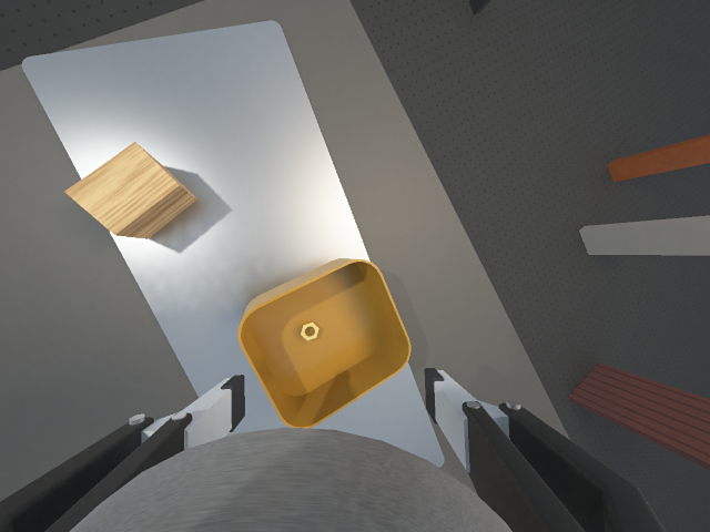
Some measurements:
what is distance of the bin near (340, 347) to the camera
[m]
around 0.285 m
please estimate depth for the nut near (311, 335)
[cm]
around 27.0 cm
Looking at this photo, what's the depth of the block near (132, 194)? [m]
around 0.183 m
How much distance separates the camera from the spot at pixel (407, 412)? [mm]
around 318 mm
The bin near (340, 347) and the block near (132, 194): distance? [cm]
around 21.6 cm
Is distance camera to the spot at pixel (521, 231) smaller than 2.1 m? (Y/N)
Y
